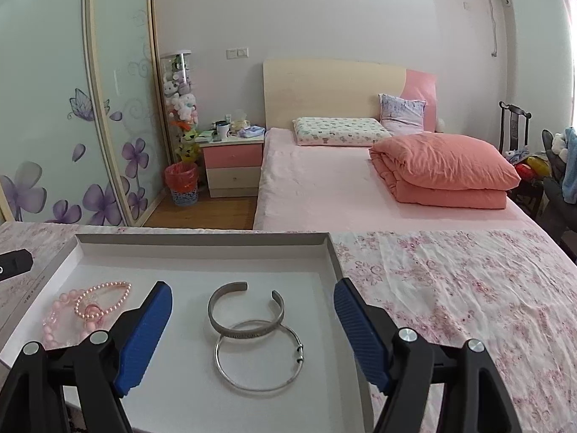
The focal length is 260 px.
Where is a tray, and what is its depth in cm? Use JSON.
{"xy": [182, 401], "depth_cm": 15.1}
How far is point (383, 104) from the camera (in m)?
1.715
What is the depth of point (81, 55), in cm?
99.8
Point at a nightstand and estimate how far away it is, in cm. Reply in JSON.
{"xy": [234, 161], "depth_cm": 188.1}
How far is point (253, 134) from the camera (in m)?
1.861
